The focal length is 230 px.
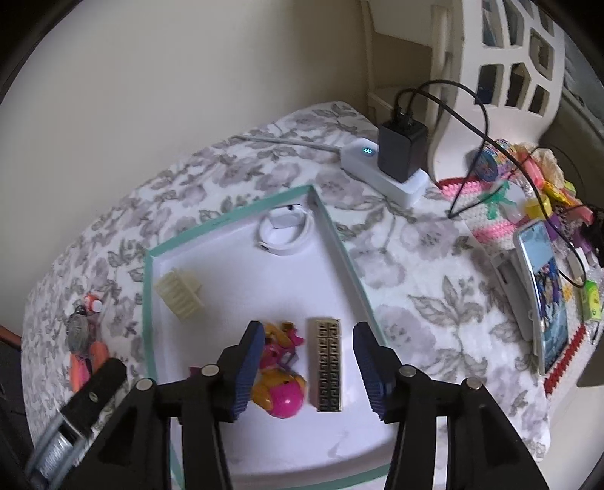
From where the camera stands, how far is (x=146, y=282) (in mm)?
235

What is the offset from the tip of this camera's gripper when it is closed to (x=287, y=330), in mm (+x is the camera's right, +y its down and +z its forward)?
(-18, 20, 68)

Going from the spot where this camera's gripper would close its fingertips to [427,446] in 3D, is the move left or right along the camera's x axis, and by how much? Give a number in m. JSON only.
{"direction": "right", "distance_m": 0.030}

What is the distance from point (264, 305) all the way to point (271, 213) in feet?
0.31

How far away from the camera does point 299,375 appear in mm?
181

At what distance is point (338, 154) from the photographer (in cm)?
31.4

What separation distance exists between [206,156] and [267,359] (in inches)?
14.84

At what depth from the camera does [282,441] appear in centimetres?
16.4

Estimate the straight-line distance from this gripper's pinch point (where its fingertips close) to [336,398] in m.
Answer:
0.08

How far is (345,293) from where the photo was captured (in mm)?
219

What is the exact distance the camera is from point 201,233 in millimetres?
263

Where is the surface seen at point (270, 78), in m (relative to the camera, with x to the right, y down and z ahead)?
(-0.069, -0.358, 0.334)

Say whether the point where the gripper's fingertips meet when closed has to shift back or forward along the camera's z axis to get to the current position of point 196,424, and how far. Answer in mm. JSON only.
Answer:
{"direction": "back", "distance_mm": 80}

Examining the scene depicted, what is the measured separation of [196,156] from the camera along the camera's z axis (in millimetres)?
378

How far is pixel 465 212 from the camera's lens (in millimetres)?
250

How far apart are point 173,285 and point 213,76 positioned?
1.234 feet

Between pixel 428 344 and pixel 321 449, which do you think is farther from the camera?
pixel 428 344

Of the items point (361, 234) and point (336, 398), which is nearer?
point (336, 398)

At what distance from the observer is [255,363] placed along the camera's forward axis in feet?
0.30

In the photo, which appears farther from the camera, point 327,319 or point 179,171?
point 179,171

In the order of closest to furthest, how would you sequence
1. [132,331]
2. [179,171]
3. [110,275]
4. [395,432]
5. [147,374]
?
1. [395,432]
2. [147,374]
3. [132,331]
4. [110,275]
5. [179,171]

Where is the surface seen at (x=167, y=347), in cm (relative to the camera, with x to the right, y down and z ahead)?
(-15.9, 9.4, 22.0)

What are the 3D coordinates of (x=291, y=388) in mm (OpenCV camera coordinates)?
(-11, 91, 155)

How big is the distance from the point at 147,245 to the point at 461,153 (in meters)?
0.50

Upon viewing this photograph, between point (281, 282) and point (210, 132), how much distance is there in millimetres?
360

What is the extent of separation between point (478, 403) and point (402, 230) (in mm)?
214

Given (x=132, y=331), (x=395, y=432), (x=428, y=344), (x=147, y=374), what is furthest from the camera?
(x=132, y=331)
